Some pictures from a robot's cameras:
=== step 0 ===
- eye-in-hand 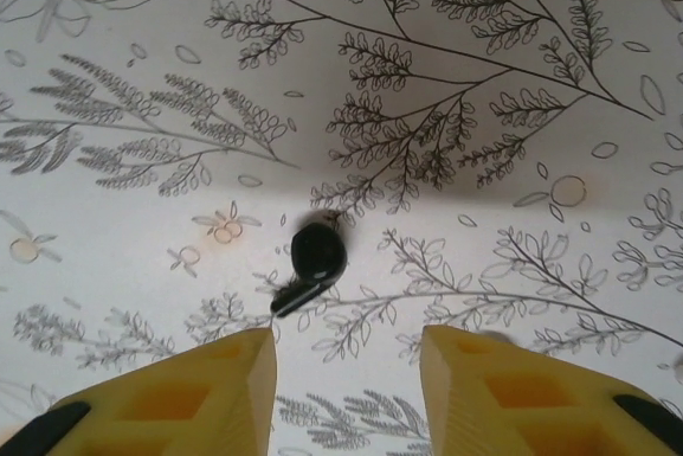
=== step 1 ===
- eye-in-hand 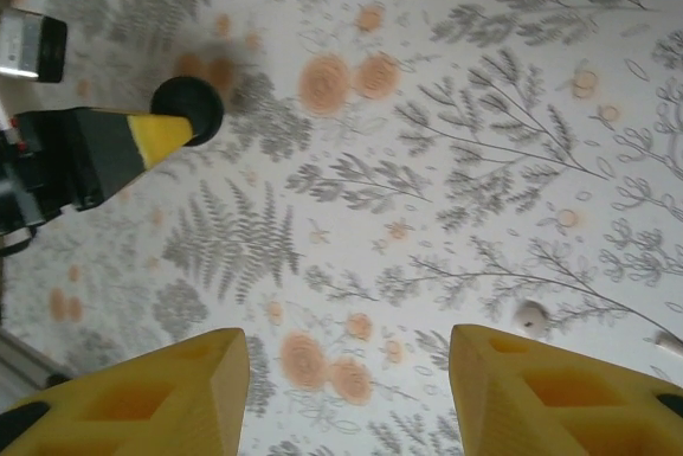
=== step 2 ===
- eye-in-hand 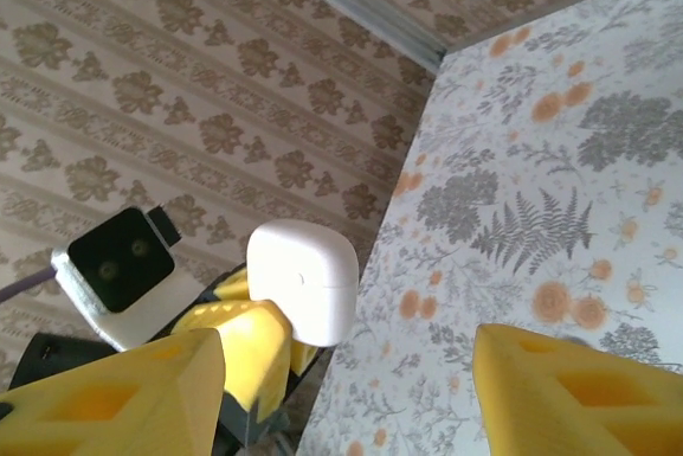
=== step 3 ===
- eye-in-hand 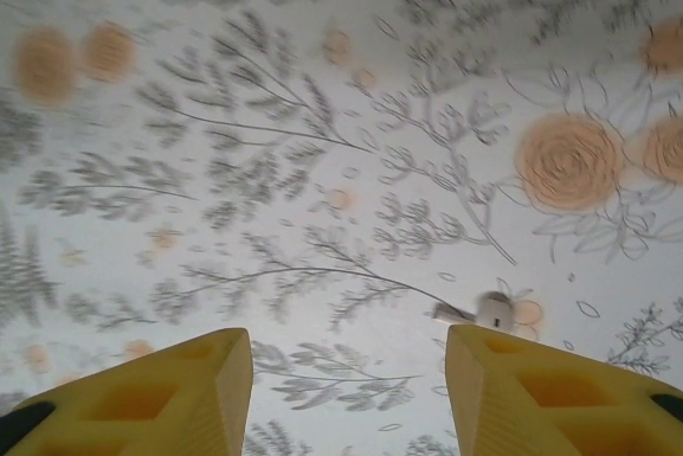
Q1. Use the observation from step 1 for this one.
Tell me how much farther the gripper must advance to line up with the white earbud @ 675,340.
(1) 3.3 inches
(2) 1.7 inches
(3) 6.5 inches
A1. 1

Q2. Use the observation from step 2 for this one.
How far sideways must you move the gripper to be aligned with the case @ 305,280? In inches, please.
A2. Left: 0.5 inches.

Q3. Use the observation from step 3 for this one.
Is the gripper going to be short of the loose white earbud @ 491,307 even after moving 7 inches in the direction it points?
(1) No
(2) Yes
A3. 1

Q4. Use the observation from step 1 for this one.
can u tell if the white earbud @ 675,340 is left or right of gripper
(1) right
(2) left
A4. 1

